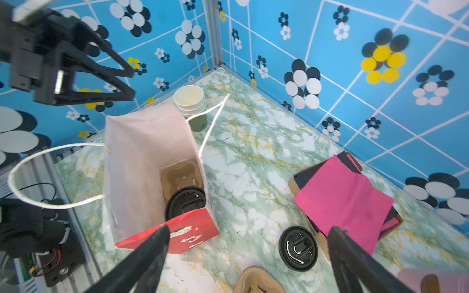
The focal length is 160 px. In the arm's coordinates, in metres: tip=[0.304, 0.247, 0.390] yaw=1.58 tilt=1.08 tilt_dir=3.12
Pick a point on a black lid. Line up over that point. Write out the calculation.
Black lid: at (297, 242)
Where the gripper would land: (236, 256)
Offset right in the picture: about 0.141 m
Offset up in the picture: about 0.025 m
Picture right, in the arm's axes = (cos(yaw), sin(yaw)) = (cos(1.58), sin(1.58)) = (-0.009, 1.000)
Picture up, in the arm's axes = (-sin(yaw), cos(yaw)) = (-1.000, -0.009)
Move = offset right * picture right + offset up * picture up = 0.141 * (-0.009, 1.000) + 0.025 * (-1.000, -0.009) = (-0.026, 0.141) m
New position = tip + move = (0.304, 0.247) + (-0.026, 0.141) = (0.278, 0.388) m
Length of the move = sqrt((-0.026)^2 + 0.141^2) = 0.143 m
Lined up before the move (within 0.02 m)? 0.143 >= 0.02, so no
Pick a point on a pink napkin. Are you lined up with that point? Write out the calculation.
Pink napkin: at (339, 199)
Where the gripper would land: (236, 256)
Offset right in the picture: about 0.267 m
Offset up in the picture: about 0.116 m
Picture right, in the arm's axes = (cos(yaw), sin(yaw)) = (cos(1.58), sin(1.58)) = (-0.009, 1.000)
Picture up, in the arm's axes = (-sin(yaw), cos(yaw)) = (-1.000, -0.009)
Move = offset right * picture right + offset up * picture up = 0.267 * (-0.009, 1.000) + 0.116 * (-1.000, -0.009) = (-0.118, 0.266) m
New position = tip + move = (0.304, 0.247) + (-0.118, 0.266) = (0.186, 0.513) m
Length of the move = sqrt((-0.118)^2 + 0.266^2) = 0.291 m
Lined up (within 0.02 m)? 0.291 >= 0.02, so no
